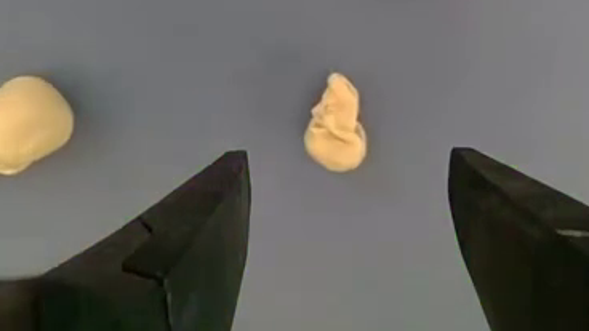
[request] Which side should I shove the cream skull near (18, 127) from, right or left, so it slides out of the frame across the closer side edge?
[reply] right
[request] To slip past the cream skull without contact, should the gripper travel along the left or right part of the frame?
[reply] right
